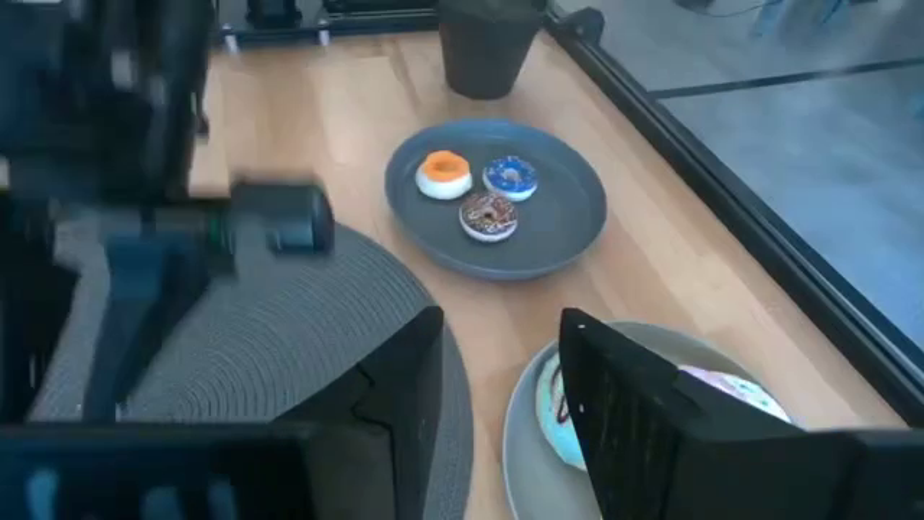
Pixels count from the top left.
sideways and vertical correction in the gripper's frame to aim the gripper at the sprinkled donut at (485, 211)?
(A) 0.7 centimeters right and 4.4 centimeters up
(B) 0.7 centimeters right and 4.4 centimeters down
B
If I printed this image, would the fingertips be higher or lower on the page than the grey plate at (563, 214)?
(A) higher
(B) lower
B
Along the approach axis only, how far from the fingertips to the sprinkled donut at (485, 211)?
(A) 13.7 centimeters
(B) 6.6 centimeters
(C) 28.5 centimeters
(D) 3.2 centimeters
C
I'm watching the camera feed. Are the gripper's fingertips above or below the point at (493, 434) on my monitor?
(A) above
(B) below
A
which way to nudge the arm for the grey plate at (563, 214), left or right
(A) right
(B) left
A
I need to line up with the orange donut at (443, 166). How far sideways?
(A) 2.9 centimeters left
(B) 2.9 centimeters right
A
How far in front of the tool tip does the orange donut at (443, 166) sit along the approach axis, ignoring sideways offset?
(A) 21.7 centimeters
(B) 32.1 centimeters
B
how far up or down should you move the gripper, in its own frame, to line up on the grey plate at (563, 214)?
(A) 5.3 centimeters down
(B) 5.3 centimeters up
A
